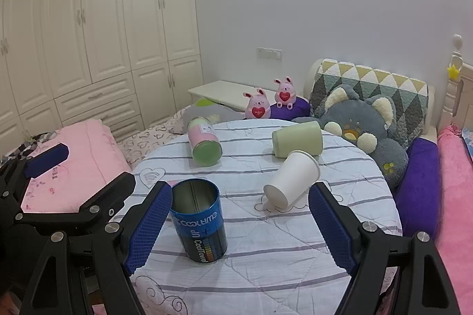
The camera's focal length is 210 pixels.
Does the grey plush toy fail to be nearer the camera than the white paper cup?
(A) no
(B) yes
(B) yes
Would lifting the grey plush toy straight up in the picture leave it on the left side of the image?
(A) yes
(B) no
(B) no
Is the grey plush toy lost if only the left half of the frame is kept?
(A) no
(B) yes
(B) yes
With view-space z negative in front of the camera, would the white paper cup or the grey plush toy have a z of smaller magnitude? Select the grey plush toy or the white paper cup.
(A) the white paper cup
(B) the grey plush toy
(A) the white paper cup
